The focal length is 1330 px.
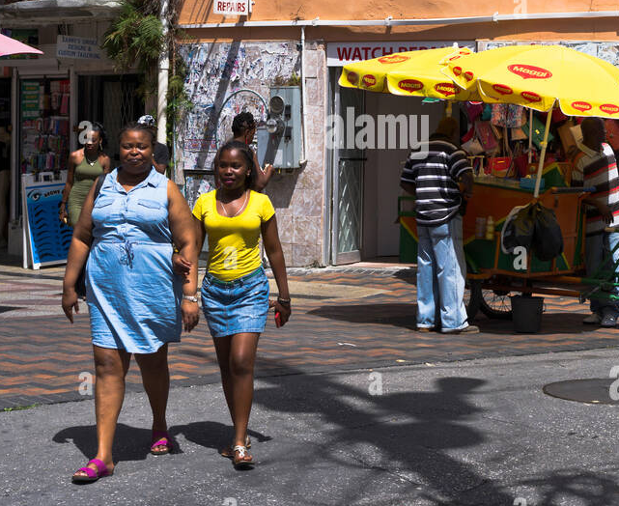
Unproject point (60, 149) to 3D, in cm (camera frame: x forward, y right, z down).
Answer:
(1934, -358, -150)

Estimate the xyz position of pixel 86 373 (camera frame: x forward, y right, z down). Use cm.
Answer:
(921, -151, 81)

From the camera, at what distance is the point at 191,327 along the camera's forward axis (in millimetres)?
6489

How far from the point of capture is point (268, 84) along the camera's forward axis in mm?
16829

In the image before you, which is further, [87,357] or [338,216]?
[338,216]

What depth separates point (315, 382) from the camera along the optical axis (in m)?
8.92

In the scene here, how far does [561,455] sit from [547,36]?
9.21 meters

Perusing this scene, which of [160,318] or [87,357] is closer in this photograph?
[160,318]

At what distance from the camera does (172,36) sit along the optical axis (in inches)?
689

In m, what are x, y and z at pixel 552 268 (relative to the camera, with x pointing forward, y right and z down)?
(11.37, 2.09, 0.14)

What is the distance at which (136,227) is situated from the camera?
21.4 ft

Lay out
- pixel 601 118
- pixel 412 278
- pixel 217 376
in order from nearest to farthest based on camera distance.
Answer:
pixel 217 376
pixel 601 118
pixel 412 278

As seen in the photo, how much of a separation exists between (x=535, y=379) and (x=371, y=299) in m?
4.96

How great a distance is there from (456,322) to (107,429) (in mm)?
5353

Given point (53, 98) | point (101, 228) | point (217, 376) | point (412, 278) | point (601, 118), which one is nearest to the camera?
point (101, 228)

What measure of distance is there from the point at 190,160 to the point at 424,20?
12.2 ft

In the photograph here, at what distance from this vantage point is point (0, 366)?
374 inches

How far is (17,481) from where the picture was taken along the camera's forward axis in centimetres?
641

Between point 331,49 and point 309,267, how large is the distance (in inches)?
107

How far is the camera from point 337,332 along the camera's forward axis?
11.4 meters

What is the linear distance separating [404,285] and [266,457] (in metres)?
8.38

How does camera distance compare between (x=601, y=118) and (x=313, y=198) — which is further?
(x=313, y=198)

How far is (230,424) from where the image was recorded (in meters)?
7.78
